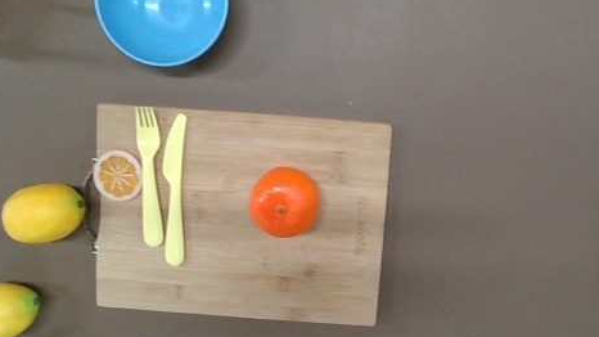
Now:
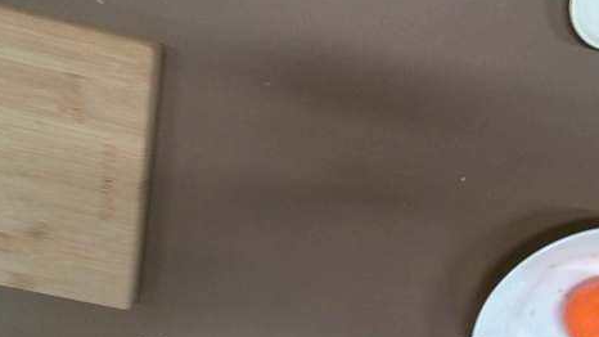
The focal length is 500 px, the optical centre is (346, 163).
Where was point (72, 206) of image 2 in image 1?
[335, 247]
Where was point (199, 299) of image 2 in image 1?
[424, 310]
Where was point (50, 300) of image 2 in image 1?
[311, 330]
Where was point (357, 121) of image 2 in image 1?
[525, 154]
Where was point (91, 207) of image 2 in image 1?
[349, 245]
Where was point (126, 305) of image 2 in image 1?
[373, 322]
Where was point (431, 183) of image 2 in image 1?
[582, 189]
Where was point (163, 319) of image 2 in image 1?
[397, 332]
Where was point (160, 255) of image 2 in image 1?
[393, 278]
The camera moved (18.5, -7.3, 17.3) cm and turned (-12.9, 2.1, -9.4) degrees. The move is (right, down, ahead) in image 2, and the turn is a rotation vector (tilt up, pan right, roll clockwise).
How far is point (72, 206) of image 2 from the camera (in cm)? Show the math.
Same point in image 1: (335, 247)
Lens distortion: small
Corrected for the turn = (335, 247) rotated by (12.9, -2.1, 9.4) degrees = (313, 130)
Disparity in x = 313 − 72 = 241 px
Pixels from centre = 313 − 346 = -33 px
Depth = (focal length × move right − pixels from centre × move ahead) ÷ disparity = (500 × 18.5 − (-33) × 17.3) ÷ 241 = (9250 − (-570.9)) ÷ 241 = 9820.9 ÷ 241 = 40.8 cm
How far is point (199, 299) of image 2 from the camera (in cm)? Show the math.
Same point in image 1: (424, 310)
Lens distortion: small
Corrected for the turn = (424, 310) rotated by (12.9, -2.1, 9.4) degrees = (388, 202)
Disparity in x = 388 − 199 = 189 px
Pixels from centre = 388 − 346 = 42 px
Depth = (focal length × move right − pixels from centre × move ahead) ÷ disparity = (500 × 18.5 − 42 × 17.3) ÷ 189 = (9250 − 726.6) ÷ 189 = 8523.4 ÷ 189 = 45.1 cm
